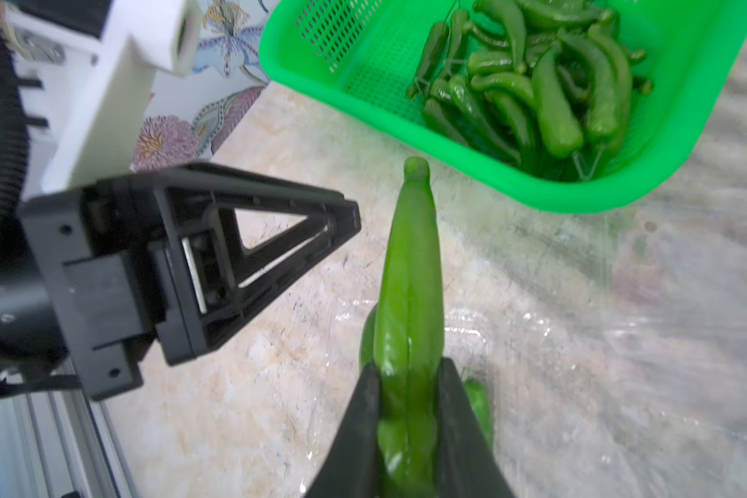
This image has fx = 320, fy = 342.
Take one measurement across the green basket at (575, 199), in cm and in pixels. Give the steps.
Physical size: about 34.5 cm
Edge pixels: (265, 72), (729, 72)
Size in the image = 729 - 265 = 464 px
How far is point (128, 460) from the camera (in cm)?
32.3
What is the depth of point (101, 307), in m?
0.10
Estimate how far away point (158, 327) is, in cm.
11.1
